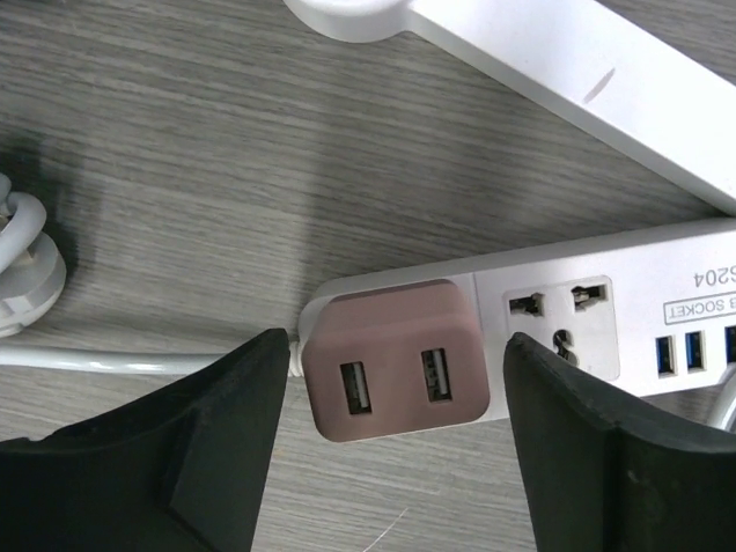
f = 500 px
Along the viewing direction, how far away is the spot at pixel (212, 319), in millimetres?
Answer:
190 mm
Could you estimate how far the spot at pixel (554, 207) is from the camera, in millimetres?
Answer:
176 mm
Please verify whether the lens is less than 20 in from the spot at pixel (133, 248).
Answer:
Yes
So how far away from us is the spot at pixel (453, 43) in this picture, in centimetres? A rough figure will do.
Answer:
16 cm
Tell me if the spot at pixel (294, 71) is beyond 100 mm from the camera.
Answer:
Yes
